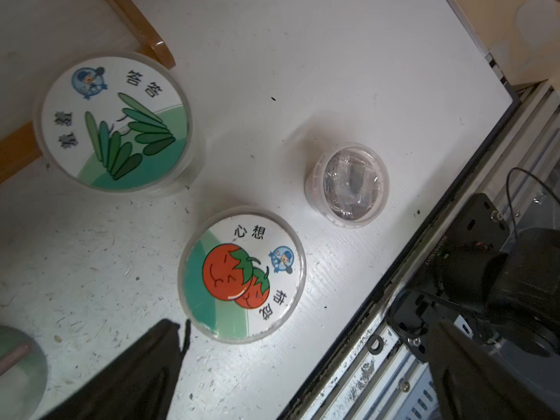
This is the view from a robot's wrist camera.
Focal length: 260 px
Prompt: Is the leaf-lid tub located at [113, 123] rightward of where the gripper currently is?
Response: no

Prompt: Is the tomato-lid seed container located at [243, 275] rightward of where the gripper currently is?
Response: no

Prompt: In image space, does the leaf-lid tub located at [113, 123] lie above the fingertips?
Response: yes

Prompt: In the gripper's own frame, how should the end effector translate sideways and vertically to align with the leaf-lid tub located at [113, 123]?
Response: left 114 mm; up 50 mm

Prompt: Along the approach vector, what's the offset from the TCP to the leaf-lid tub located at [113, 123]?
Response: 90 mm

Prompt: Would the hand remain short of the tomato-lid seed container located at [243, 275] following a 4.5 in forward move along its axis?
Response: no

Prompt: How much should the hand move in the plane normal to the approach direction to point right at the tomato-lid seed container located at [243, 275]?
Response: left 41 mm; down 36 mm

